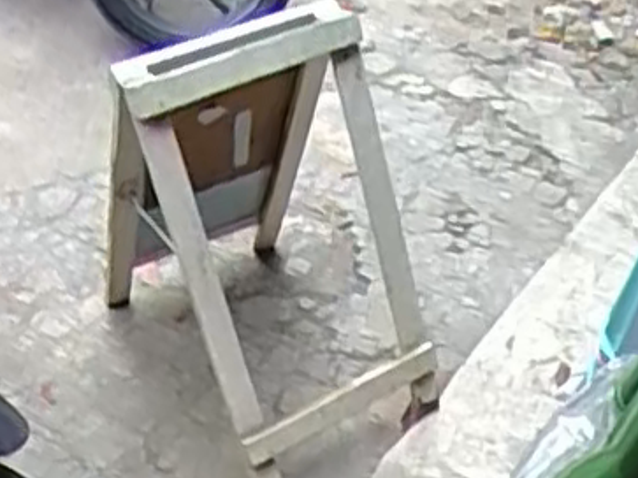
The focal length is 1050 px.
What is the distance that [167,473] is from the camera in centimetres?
154.4

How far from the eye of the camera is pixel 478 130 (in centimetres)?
199.9

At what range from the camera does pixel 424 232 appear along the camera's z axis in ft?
6.071

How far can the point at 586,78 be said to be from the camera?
2129mm

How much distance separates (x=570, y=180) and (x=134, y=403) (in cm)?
88.9

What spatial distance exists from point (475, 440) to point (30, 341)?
0.724 meters

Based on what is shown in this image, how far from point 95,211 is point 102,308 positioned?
8.56 inches

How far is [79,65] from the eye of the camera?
2158 mm

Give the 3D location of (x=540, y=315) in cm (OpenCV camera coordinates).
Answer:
(36.3, 12.5, 170.0)

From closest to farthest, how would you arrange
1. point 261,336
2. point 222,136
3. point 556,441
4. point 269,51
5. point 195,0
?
point 556,441 < point 269,51 < point 222,136 < point 261,336 < point 195,0

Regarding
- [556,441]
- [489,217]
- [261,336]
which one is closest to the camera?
[556,441]

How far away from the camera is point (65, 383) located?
1.652 meters

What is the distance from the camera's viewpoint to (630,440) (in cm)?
47.9

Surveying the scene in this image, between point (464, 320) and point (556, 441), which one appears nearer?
point (556, 441)

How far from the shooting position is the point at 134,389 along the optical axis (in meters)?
1.638

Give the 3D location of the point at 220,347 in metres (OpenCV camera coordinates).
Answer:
(-0.132, 0.146, 1.424)

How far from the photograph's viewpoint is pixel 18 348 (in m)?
1.706

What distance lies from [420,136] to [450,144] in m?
0.063

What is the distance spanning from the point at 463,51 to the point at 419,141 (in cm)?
27.8

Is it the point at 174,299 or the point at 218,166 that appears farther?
the point at 174,299

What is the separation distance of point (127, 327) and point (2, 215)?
0.369m

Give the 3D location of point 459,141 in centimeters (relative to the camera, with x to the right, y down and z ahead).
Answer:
(27.2, -18.9, 201.7)

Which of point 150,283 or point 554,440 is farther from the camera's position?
point 150,283
